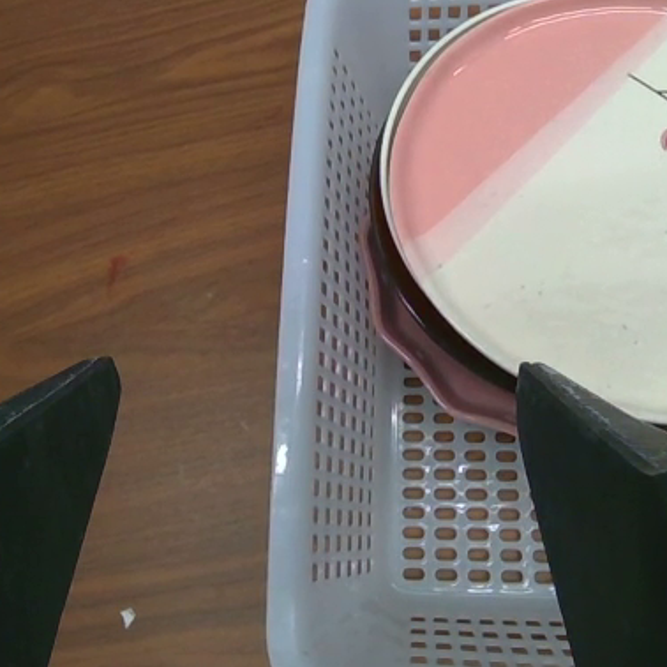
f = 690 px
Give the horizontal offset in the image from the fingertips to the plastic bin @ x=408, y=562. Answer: Right by 3.6cm
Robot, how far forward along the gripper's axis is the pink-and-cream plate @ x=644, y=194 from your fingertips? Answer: 13.1cm
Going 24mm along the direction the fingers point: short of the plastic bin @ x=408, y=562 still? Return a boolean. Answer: True
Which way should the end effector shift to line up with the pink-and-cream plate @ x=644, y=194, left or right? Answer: Right
